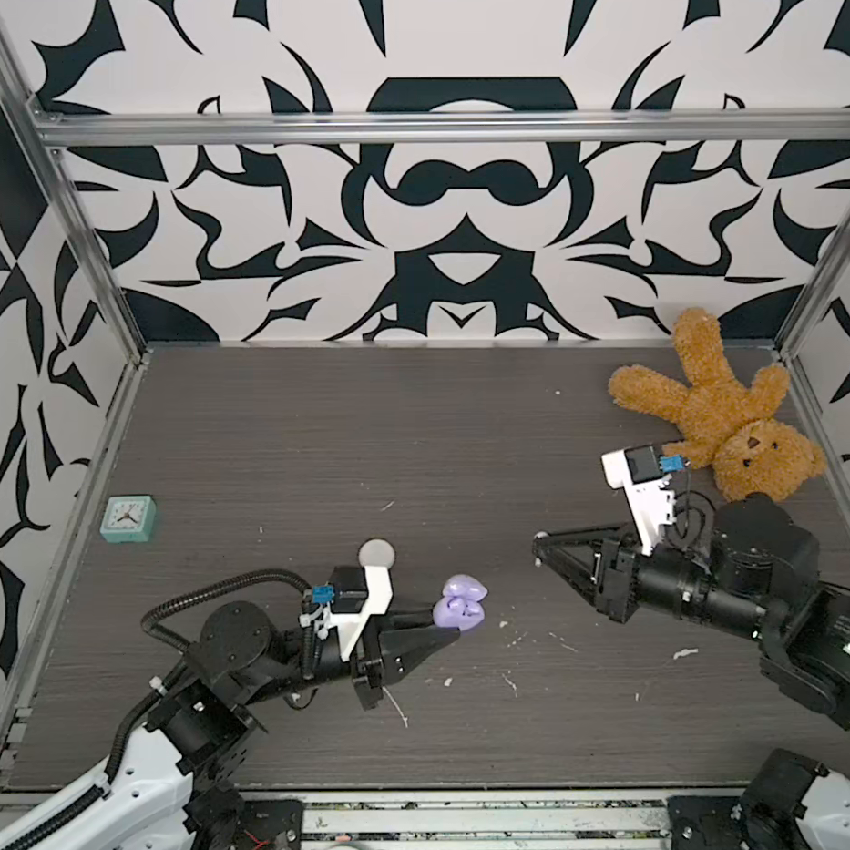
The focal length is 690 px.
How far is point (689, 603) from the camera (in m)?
0.560
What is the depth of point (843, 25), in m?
0.869
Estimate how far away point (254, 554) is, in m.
0.983
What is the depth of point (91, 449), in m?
1.161
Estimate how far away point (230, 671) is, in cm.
54.8
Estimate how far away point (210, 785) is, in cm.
59.5
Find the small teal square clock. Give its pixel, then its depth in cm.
(131, 517), 99.0 cm
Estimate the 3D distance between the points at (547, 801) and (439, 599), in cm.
33.8
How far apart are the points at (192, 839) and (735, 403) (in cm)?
89.2
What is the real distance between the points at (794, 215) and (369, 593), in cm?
94.6
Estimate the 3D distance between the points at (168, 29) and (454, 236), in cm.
48.4
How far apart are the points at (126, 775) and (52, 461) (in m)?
0.639
